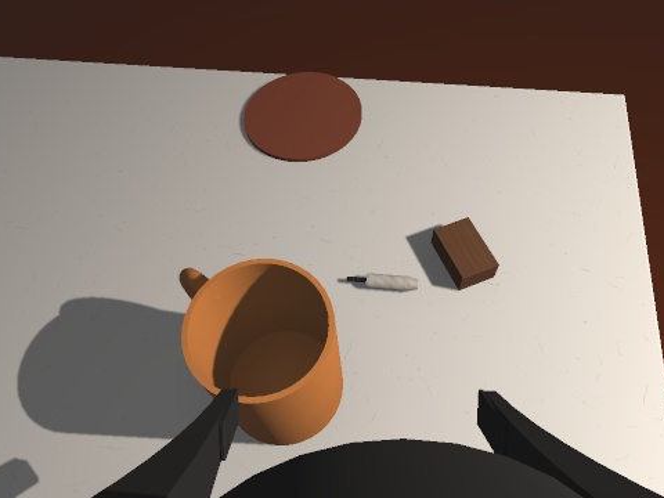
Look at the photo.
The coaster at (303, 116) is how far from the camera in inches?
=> 18.3
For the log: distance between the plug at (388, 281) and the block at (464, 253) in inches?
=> 2.2
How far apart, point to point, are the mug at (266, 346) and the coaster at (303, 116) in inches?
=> 8.3
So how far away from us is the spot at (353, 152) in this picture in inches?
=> 17.6
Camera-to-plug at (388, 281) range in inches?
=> 14.6
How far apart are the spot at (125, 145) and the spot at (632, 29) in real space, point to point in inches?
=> 75.5
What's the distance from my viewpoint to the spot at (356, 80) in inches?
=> 19.3
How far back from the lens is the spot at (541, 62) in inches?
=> 69.7
